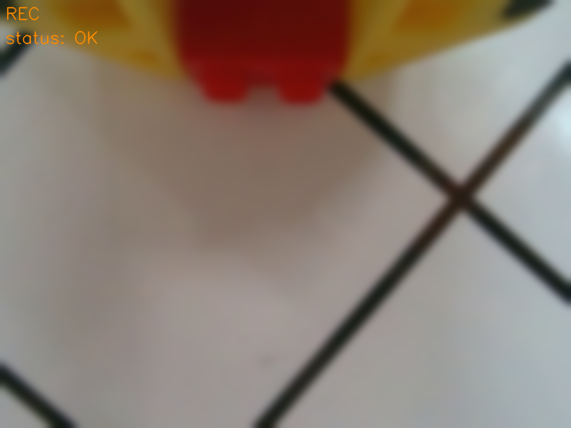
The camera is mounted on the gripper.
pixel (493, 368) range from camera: 9.9 centimeters.
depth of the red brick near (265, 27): 7.8 centimeters.
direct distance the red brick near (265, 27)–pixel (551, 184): 7.5 centimeters.
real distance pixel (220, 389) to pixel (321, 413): 2.4 centimeters.
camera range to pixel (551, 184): 9.9 centimeters.
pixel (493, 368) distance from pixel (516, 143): 5.3 centimeters.
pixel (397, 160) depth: 9.7 centimeters.
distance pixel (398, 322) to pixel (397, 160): 3.8 centimeters.
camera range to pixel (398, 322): 9.7 centimeters.
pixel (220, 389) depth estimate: 9.5 centimeters.
